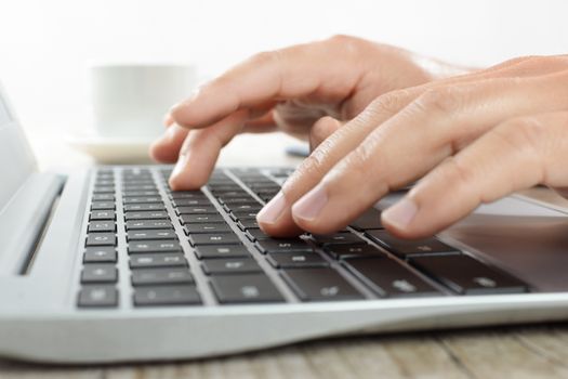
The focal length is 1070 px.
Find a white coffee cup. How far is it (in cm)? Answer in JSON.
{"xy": [137, 96], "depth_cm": 83.2}
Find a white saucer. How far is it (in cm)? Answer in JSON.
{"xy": [111, 148], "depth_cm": 78.7}
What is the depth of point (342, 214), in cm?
45.1
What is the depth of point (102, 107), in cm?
84.0
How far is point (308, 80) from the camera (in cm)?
65.2
